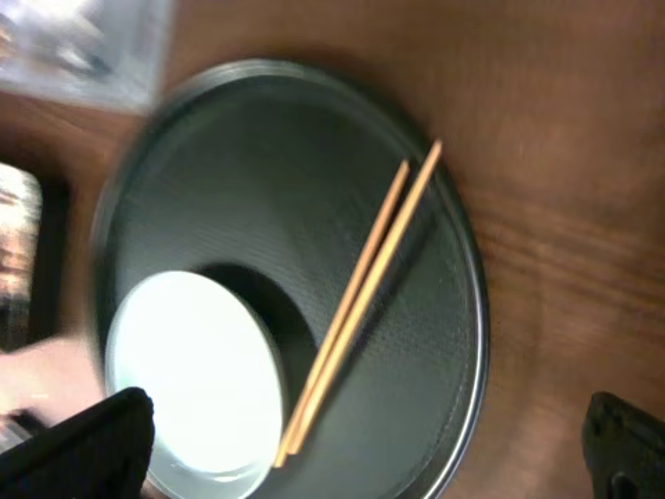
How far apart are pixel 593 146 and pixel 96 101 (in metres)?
0.43

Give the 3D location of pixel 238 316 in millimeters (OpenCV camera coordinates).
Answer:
(-70, 51, 350)

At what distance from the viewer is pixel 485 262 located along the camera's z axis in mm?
263

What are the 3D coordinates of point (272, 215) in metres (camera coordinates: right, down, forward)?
(-0.044, -0.026, 0.341)

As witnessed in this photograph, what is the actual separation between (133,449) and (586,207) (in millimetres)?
237

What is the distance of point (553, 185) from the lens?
0.797ft

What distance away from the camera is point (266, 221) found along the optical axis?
1.129ft

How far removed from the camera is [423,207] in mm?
277

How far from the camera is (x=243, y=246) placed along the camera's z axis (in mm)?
357

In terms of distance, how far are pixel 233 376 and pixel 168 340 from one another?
3.03 inches

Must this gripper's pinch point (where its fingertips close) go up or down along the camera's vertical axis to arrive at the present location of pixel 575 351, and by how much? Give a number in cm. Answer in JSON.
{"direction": "down", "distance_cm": 2.2}

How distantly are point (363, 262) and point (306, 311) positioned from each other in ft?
0.20

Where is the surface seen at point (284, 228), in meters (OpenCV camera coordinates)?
(-0.034, -0.016, 0.336)

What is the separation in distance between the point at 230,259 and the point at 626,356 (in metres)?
0.28

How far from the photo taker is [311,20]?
12.67 inches

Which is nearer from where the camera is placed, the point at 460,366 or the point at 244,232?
the point at 460,366

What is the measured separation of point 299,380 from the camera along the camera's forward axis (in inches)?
13.10

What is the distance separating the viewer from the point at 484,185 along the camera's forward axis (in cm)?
26.2

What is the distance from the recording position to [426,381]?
281mm

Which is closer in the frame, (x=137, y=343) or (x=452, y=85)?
(x=452, y=85)

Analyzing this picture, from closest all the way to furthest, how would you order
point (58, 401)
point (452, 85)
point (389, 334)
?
point (452, 85) → point (389, 334) → point (58, 401)

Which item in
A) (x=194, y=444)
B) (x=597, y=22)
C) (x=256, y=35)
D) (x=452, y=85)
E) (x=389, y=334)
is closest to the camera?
(x=597, y=22)

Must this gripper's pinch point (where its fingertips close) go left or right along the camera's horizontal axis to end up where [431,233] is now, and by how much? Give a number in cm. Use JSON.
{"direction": "right", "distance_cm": 5.5}

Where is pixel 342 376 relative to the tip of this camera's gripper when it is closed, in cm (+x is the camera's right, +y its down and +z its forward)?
(0.1, 5.4, 21.9)

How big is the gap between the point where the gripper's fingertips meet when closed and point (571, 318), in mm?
192

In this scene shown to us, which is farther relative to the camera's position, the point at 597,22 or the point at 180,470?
the point at 180,470

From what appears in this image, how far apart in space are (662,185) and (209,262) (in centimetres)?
31.6
